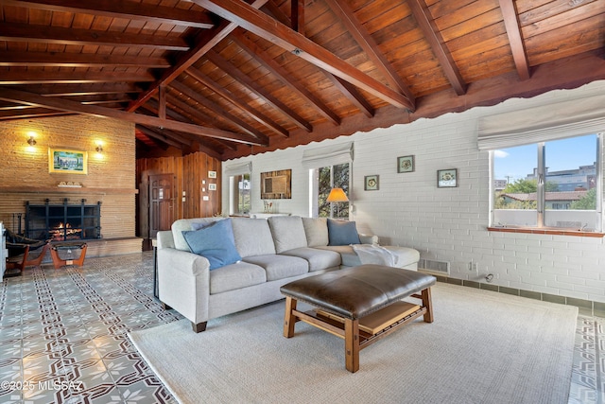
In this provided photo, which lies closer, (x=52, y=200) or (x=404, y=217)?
(x=404, y=217)

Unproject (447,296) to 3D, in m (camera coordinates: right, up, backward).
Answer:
(1.74, -1.14, -3.50)

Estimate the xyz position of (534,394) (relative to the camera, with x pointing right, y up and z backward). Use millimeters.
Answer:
(1355, -1120, -1702)

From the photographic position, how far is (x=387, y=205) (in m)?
4.78

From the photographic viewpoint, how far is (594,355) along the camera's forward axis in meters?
2.14

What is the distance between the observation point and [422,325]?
2.63 m

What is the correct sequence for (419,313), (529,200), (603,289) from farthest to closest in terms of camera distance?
(529,200) > (603,289) > (419,313)

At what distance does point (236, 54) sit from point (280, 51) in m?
0.82

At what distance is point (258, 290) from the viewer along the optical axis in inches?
114

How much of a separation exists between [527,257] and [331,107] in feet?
12.0

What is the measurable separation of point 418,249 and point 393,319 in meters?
2.38

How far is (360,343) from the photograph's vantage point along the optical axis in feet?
6.53

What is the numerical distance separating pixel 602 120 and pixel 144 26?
207 inches

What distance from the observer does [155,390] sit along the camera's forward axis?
174 cm

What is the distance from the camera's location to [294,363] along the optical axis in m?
2.01

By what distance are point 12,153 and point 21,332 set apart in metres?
4.92

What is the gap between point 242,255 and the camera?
3.38 meters

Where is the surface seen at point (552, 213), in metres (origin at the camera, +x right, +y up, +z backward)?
(2.93, -0.13, -3.42)

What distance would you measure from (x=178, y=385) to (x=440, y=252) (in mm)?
3645

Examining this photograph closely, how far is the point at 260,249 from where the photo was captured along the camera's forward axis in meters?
3.59

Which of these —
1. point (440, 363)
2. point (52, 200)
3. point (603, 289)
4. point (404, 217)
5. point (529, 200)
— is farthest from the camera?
point (52, 200)

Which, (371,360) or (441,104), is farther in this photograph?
(441,104)

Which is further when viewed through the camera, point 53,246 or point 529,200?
point 53,246
